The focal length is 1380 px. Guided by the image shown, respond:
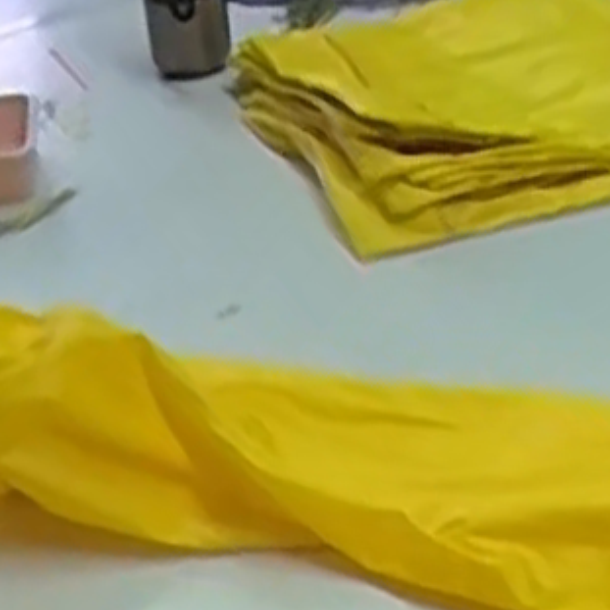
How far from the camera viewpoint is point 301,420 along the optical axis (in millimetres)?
783

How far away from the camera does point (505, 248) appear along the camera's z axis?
1033mm

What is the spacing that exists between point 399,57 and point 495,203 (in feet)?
0.879

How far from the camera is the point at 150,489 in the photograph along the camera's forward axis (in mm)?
748

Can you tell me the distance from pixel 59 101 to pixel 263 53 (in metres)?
0.198

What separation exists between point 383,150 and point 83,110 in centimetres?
35.4

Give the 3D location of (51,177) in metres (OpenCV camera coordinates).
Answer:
(-0.203, -0.102, 1.110)

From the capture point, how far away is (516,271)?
1023mm

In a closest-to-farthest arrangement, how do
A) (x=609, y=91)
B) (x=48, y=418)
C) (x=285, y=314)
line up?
(x=48, y=418)
(x=285, y=314)
(x=609, y=91)

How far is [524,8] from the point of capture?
4.102 feet

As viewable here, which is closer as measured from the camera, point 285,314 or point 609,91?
point 285,314

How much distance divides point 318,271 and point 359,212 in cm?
7.5

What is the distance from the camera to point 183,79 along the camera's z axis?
130.9 centimetres

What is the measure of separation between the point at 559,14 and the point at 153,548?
683mm

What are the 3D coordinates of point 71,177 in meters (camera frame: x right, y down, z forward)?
(-0.193, -0.105, 1.149)

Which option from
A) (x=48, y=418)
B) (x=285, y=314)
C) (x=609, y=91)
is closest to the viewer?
(x=48, y=418)

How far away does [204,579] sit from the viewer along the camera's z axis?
739 millimetres

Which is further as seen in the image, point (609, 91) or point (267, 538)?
point (609, 91)

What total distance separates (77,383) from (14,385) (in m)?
0.033

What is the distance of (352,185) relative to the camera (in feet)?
3.441

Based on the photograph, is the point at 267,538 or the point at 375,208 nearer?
the point at 267,538

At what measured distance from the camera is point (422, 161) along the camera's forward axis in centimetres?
104.4

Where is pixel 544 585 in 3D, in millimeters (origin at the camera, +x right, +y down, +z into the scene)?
(117, 137, 665)
